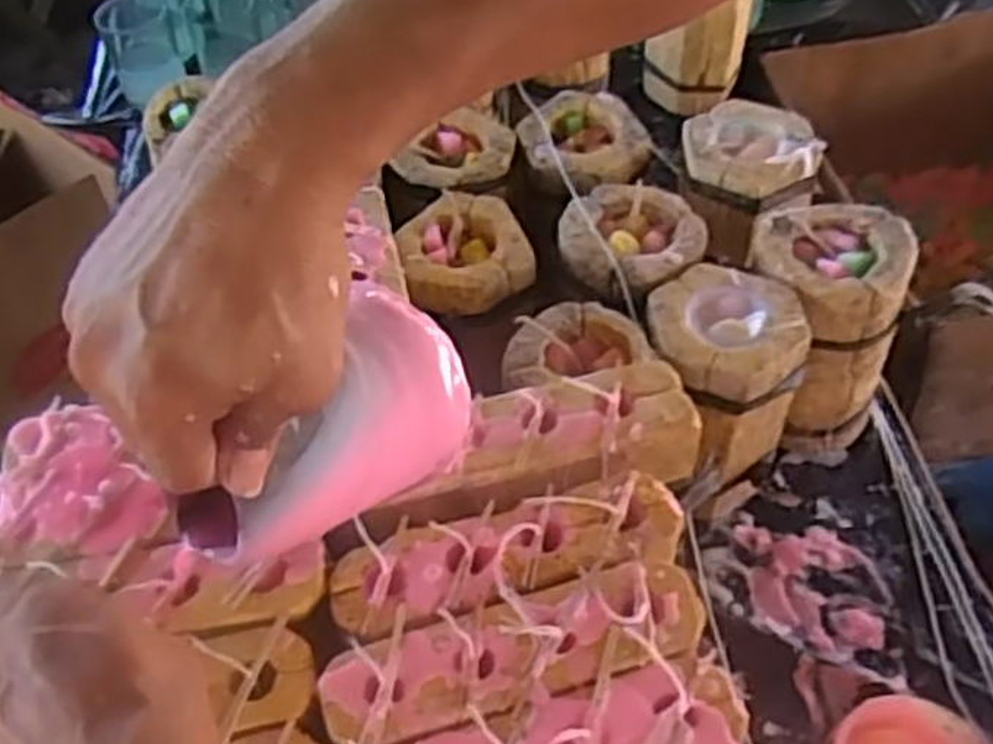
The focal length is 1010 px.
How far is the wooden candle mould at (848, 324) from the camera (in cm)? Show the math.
Endpoints: (840, 202), (840, 447)
Physical span ≈ 16.9 cm
Span in pixels = 447 − 202 = 245 px
Distance = focal length × physical span ÷ span in pixels = 1010 × 16.9 ÷ 245 = 69.7 cm
